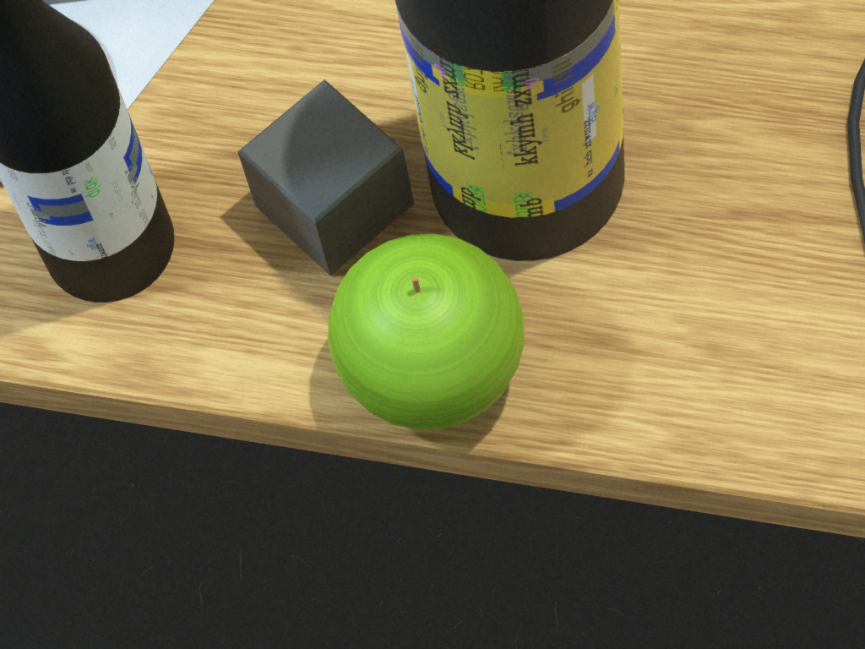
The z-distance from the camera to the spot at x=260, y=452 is 1.776 m.
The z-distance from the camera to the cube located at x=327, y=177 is 0.986 m.
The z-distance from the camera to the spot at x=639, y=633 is 1.683 m.
